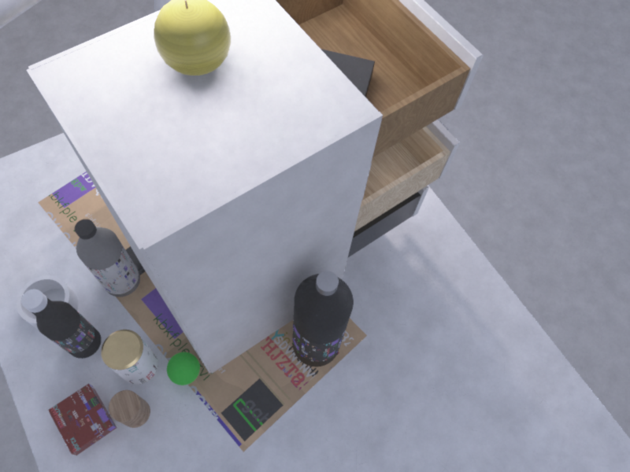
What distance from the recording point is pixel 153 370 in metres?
0.96

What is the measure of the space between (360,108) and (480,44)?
2145 mm

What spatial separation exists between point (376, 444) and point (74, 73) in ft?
2.42

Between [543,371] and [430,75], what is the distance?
60.9cm

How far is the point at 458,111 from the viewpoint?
231.6 cm

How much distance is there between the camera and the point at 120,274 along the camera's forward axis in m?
0.97

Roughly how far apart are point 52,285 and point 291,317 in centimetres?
45.1

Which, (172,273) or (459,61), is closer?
(172,273)

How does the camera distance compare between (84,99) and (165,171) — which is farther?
(84,99)

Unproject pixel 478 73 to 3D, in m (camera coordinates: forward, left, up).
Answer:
(2.415, -0.717, 0.713)

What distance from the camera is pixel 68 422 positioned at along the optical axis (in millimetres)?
915

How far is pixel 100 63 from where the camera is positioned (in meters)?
0.61

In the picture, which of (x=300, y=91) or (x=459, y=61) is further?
(x=459, y=61)

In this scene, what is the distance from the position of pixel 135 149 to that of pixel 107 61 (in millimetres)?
126

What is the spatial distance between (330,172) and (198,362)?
492 millimetres

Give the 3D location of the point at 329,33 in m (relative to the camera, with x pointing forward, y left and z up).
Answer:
(0.789, -0.021, 0.291)

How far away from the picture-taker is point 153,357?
959 mm

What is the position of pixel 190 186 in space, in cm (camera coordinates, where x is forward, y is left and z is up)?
(54.9, 12.4, 5.0)

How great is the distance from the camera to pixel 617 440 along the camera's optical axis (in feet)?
3.18

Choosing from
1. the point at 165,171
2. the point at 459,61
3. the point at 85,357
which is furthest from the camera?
the point at 85,357

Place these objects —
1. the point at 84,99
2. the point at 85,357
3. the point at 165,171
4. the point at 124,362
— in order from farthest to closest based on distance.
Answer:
1. the point at 85,357
2. the point at 124,362
3. the point at 84,99
4. the point at 165,171

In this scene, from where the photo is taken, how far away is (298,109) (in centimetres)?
59.8

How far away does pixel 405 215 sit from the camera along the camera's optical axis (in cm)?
99.4
